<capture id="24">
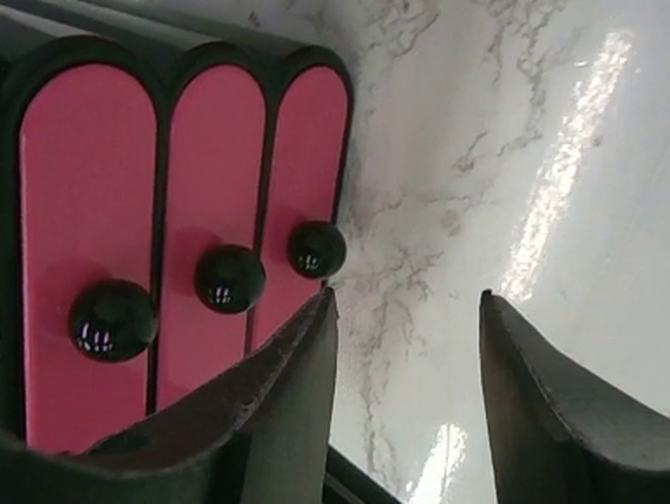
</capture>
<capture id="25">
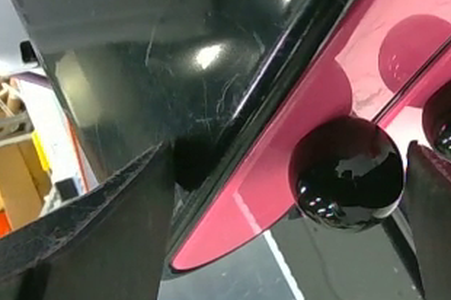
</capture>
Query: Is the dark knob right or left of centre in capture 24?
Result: left
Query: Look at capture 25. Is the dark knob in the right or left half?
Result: right
